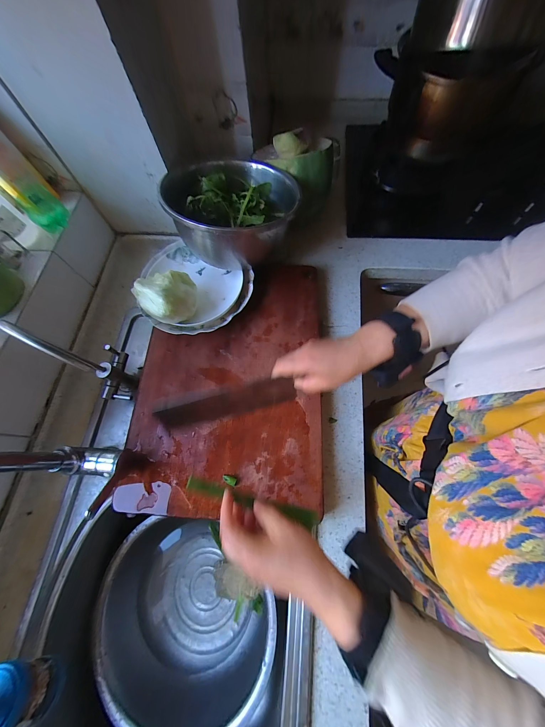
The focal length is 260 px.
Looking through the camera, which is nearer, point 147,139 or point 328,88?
point 147,139

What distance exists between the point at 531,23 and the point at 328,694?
3.404 feet

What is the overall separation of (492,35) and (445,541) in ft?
2.429

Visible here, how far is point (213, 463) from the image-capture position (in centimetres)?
43.1

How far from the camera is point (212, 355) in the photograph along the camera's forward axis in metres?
0.496

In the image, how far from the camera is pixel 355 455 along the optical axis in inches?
17.95

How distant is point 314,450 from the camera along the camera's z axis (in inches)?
16.90

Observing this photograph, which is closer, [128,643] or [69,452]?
[69,452]

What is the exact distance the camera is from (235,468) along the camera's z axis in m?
0.425

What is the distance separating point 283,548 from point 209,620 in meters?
0.492

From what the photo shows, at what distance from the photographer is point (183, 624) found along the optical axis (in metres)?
0.541

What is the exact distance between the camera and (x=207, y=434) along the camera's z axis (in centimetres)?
44.8

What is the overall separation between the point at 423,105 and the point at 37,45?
64.0cm

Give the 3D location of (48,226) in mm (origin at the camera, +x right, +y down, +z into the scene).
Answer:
(-429, -263, 493)

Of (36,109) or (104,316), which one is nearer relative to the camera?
(36,109)

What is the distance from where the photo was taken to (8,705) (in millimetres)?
185

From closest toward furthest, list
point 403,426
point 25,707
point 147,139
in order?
point 25,707
point 403,426
point 147,139

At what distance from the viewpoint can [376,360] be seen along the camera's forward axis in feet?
1.038

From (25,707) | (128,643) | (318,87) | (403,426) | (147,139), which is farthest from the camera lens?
(318,87)

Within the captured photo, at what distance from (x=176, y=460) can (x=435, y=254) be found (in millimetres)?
711

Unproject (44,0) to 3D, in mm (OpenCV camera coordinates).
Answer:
(-260, -413, 292)

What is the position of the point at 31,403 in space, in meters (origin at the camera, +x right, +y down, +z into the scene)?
(-0.433, 0.071, 0.459)

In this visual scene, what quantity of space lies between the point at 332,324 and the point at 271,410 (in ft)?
0.771
